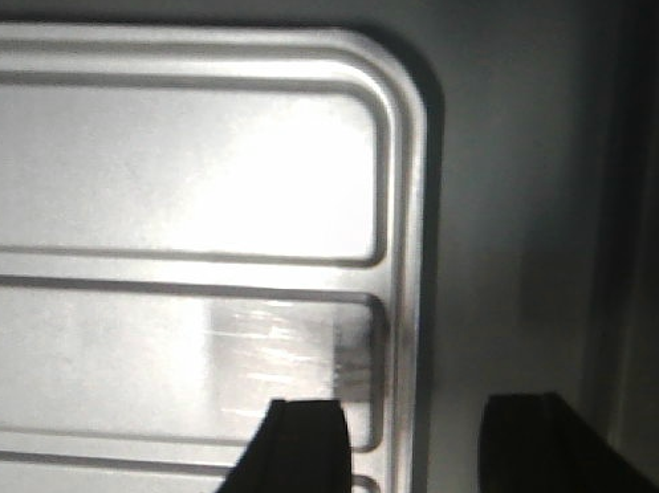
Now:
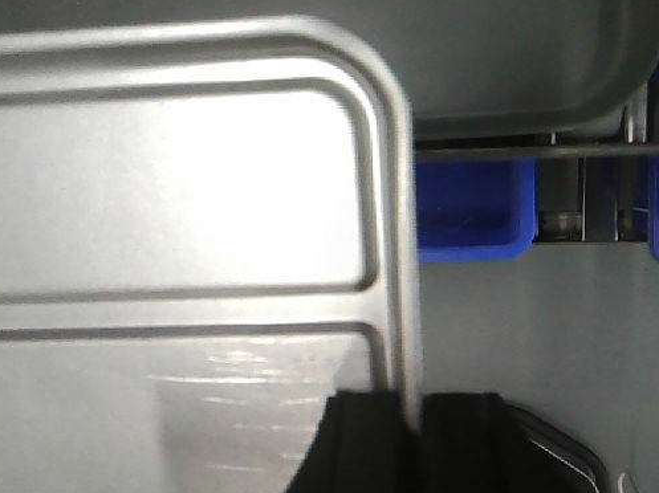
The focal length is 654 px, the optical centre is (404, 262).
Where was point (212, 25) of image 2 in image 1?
[224, 38]
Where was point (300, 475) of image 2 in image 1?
on the gripper
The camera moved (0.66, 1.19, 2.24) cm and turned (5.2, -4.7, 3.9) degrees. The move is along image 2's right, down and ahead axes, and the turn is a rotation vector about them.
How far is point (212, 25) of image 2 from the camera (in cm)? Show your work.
Same point in image 1: (224, 38)
Lens distortion: small
With the camera's turn undone = (224, 38) rotated by (-5.2, 4.7, -3.9) degrees = (272, 116)
Shift in y = 116 - 25 = 91 px
Pixels from centre = 116 - 262 = -146 px
Depth = (focal length * move down - pixels from centre * move ahead) / shift = (654 * 1.19 - (-146) * 2.24) / 91 = (778.26 - (-327.04)) / 91 = 1105.3 / 91 = 12.1 cm
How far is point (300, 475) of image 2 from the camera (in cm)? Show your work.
Same point in image 1: it moves with the camera, so can't triangulate
Depth by eye ~ 9.1 cm
